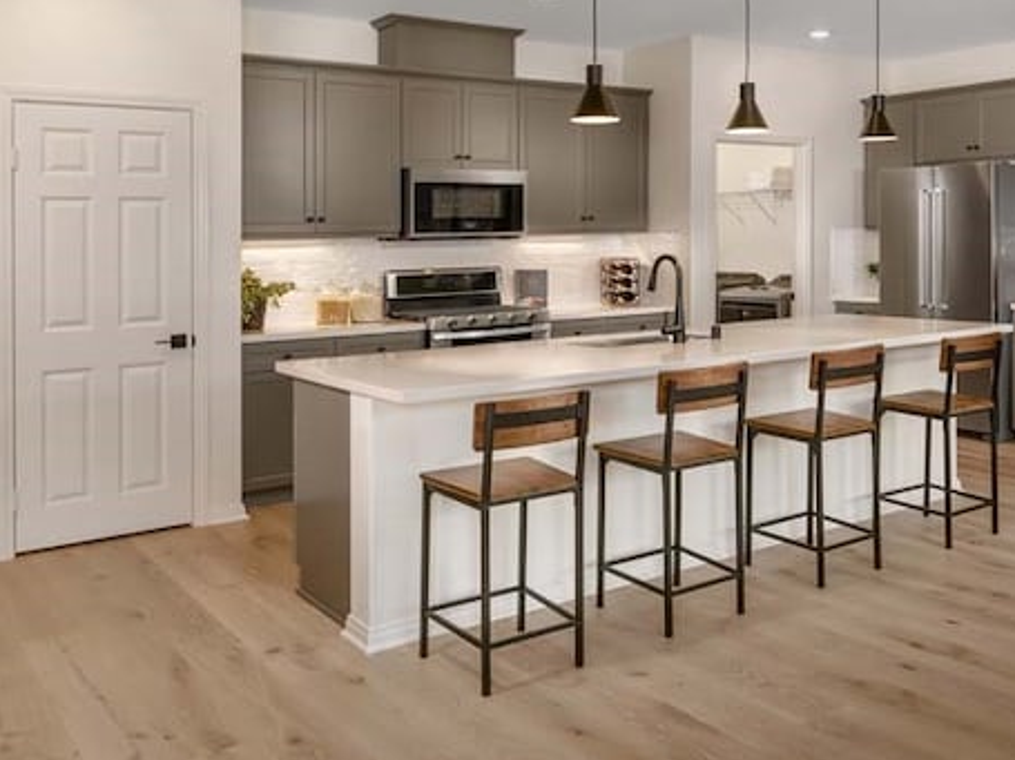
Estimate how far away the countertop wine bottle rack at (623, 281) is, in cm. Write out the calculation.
Opposite edges: (621, 256), (621, 306)
Actual size ≈ 34.1 cm
Apparent size = 306 - 256 = 50 px
Focal length ≈ 1120 px
Depth = focal length × actual size / apparent size = 1120 × 34.1 / 50 = 763.8 cm
